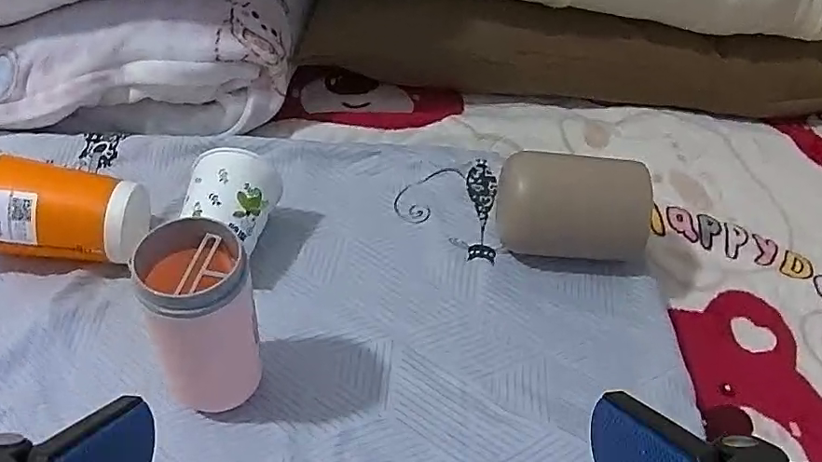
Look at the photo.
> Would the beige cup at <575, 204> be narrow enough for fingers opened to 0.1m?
yes
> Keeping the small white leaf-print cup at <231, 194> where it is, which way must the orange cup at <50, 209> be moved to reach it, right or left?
right
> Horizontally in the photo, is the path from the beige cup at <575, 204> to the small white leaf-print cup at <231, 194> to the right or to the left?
left
